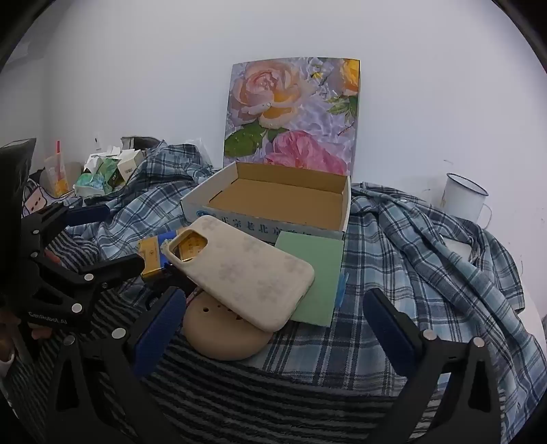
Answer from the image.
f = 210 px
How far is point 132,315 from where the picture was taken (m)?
0.161 m
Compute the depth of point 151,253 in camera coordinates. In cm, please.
21.4 cm
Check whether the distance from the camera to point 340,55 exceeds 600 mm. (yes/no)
no
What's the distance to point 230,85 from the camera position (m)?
0.413 m
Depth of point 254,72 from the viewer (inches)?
15.0 in
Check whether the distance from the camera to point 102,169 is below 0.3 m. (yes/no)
no
